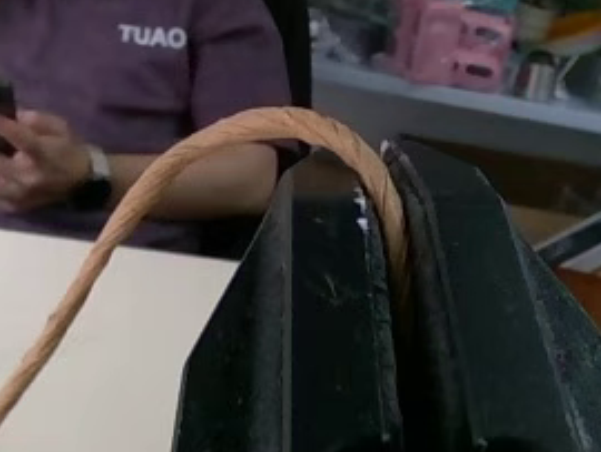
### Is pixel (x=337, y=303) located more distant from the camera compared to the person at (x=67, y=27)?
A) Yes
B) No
B

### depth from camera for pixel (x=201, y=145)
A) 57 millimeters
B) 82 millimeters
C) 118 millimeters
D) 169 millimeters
C

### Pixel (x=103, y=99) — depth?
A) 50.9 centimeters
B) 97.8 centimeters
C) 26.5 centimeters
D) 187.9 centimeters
B

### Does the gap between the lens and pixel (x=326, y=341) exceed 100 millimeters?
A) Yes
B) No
B

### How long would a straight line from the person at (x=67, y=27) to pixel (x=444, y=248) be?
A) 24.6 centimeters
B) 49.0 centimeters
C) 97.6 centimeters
C

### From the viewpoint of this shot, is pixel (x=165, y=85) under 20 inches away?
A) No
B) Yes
A

